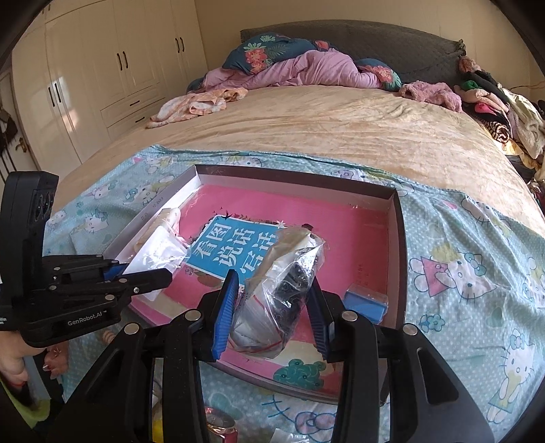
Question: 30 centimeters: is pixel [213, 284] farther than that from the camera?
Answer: no

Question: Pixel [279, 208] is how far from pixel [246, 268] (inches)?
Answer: approx. 3.7 inches

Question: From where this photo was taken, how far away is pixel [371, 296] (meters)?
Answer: approx. 0.123 meters

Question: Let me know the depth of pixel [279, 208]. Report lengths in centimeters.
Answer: approx. 26.5 centimeters

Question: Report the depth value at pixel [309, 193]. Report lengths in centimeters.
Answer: approx. 26.6 centimeters

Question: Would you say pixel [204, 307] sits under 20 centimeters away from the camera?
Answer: yes

